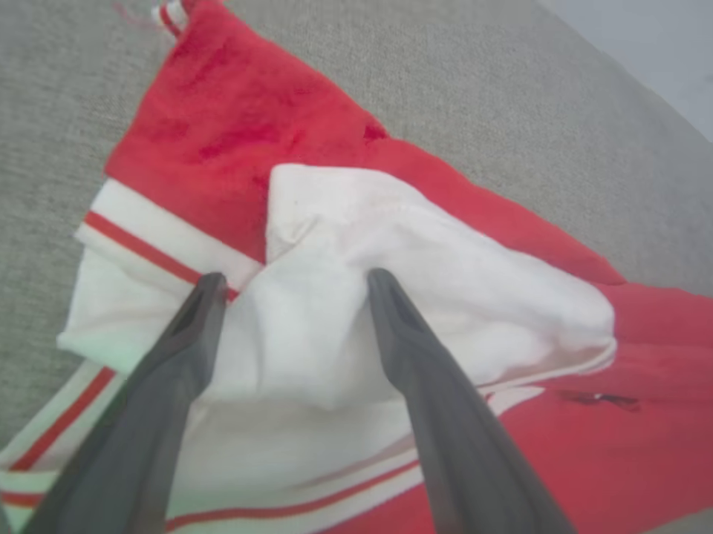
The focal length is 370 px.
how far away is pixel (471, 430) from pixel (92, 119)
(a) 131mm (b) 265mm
a

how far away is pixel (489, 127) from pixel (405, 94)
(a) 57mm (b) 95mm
a

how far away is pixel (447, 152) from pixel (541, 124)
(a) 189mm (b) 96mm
b

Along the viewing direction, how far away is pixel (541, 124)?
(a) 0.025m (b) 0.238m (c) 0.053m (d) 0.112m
b

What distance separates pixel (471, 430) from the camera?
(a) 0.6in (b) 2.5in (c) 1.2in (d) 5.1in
b

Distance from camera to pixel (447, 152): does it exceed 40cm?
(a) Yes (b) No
b

